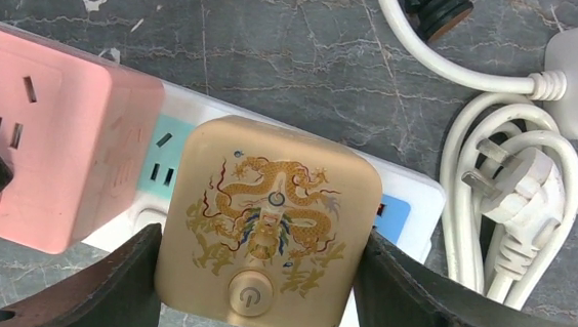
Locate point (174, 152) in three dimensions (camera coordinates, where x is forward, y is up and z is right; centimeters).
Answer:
(18.3, 0.5, -4.8)

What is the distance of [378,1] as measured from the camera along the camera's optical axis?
0.190 m

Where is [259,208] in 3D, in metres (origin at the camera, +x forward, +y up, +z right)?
(0.120, -0.012, -0.008)

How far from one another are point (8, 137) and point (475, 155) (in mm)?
179

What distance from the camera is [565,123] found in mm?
199

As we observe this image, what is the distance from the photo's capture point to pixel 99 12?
0.674ft

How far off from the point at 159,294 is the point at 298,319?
0.040 meters

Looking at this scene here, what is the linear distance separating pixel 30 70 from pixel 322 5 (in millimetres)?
131

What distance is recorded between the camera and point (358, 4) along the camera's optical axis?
20.8 centimetres

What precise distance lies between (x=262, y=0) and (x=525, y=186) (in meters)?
0.138

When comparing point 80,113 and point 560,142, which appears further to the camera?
point 560,142

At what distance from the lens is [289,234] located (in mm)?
121

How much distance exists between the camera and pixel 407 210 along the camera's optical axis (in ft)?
0.619

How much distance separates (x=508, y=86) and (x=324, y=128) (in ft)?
0.271

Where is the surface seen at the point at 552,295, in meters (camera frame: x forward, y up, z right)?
(0.228, -0.067, 0.134)

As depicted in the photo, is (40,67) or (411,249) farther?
(411,249)

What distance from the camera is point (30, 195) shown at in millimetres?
125

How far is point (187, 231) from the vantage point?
12.0 cm

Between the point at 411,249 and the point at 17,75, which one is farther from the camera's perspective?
the point at 411,249

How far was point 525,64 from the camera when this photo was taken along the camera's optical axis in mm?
213

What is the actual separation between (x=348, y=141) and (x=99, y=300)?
0.152 metres
